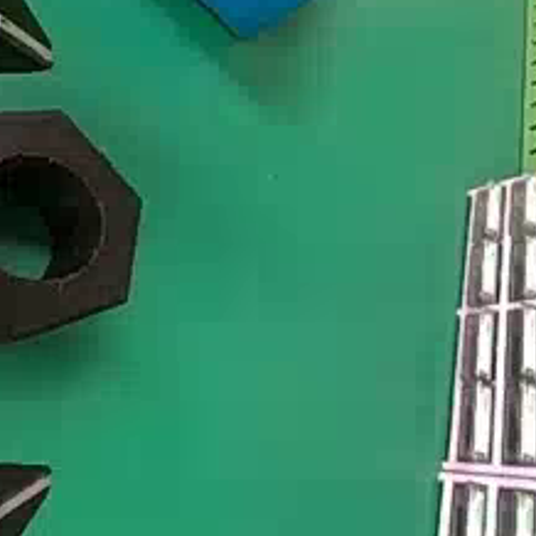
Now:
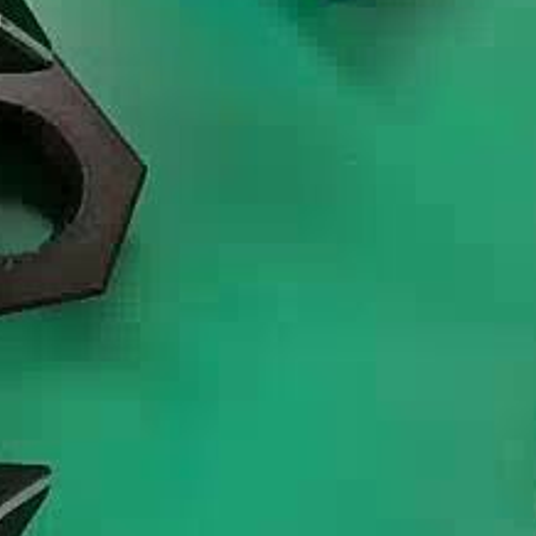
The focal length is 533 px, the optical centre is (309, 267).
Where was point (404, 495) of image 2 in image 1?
[341, 442]
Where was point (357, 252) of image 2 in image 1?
[282, 250]
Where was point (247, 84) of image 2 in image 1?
[182, 119]
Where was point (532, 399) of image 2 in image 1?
[421, 353]
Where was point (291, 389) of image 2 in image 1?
[248, 368]
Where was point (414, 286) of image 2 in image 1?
[326, 273]
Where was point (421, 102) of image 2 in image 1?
[313, 122]
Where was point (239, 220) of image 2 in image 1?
[192, 233]
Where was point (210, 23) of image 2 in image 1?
[147, 69]
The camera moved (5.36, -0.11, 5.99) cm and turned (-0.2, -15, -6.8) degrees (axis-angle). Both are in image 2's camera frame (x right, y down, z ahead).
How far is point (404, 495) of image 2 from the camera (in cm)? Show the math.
Match in image 1: (341, 442)
Lens distortion: small
With the camera's turn undone = (341, 442) rotated by (0.2, 15, 6.8) degrees = (464, 459)
Parallax in x = 464 - 404 = 60 px
Pixels from centre = 464 - 309 = 155 px
Depth = (focal length * move right - pixels from centre * move ahead) / parallax = (533 * 5.36 - 155 * 5.99) / 60 = (2856.88 - 928.45) / 60 = 1928.43 / 60 = 32.1 cm
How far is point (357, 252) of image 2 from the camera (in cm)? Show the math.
Match in image 1: (282, 250)
Lens distortion: small
With the camera's turn undone = (282, 250) rotated by (0.2, 15, 6.8) degrees = (425, 253)
Parallax in x = 425 - 357 = 68 px
Pixels from centre = 425 - 309 = 116 px
Depth = (focal length * move right - pixels from centre * move ahead) / parallax = (533 * 5.36 - 116 * 5.99) / 68 = (2856.88 - 694.84) / 68 = 2162.04 / 68 = 31.8 cm
